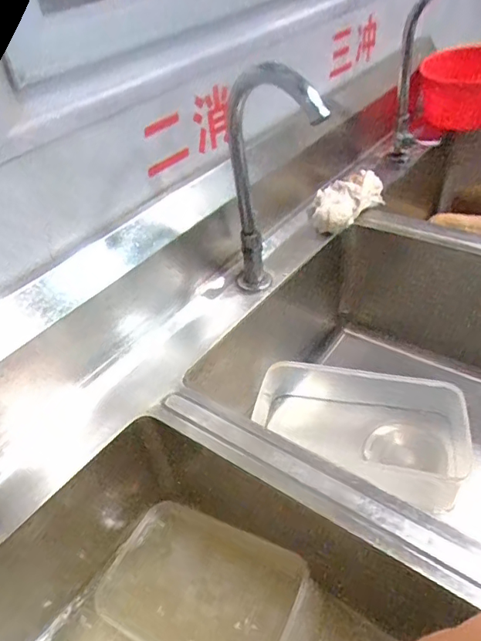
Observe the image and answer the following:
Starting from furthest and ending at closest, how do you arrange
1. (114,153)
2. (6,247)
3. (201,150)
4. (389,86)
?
(389,86) → (201,150) → (114,153) → (6,247)

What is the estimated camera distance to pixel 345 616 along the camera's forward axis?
50.3 cm

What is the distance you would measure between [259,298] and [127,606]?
0.396m

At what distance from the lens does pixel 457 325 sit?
80.7 cm

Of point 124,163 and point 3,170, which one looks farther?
point 124,163

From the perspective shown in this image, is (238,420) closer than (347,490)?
No

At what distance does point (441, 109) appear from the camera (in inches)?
50.81

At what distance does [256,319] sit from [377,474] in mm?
323

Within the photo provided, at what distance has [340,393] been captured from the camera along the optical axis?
29.25 inches

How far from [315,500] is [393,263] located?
47.8 cm

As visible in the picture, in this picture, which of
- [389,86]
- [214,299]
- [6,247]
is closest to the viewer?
[6,247]

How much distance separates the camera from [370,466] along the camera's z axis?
2.370ft

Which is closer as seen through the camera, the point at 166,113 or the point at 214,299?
the point at 166,113

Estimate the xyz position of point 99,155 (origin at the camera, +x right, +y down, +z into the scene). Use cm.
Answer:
(-15.3, -17.9, 56.5)

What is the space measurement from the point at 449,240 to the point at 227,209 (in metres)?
0.318

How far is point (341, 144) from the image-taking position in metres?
1.099

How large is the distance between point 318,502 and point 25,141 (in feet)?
1.383

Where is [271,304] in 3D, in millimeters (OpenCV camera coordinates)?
(53, -28, 891)

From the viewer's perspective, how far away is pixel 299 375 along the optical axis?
0.741 m

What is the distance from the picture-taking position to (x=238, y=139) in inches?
22.71

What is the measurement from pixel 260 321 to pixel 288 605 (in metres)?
0.479

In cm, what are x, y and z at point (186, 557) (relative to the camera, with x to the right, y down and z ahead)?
(-6.1, 26.7, 57.6)

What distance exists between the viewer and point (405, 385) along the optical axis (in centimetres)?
70.3
